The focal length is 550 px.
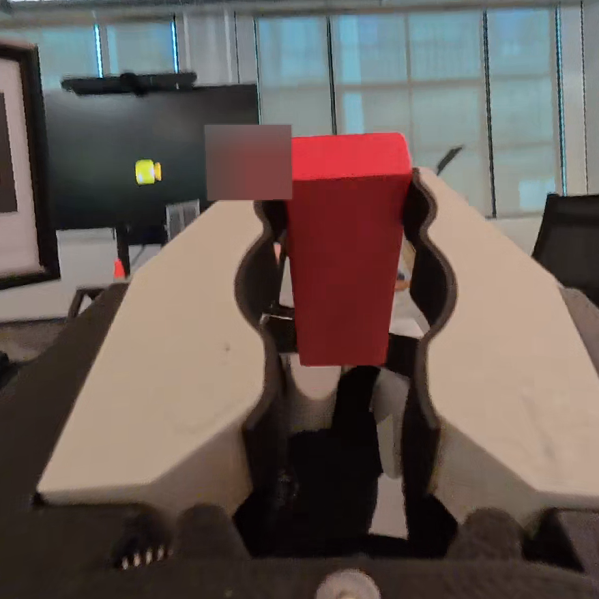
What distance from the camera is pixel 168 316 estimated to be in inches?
3.53

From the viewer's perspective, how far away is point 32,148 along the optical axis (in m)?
0.73

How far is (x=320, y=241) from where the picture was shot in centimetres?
13.0

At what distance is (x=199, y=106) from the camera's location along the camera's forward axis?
3787 millimetres

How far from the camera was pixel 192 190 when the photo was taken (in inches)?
152.93

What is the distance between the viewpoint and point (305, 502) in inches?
10.82

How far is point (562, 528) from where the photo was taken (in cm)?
6.2

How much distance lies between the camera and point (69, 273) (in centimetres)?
486.3
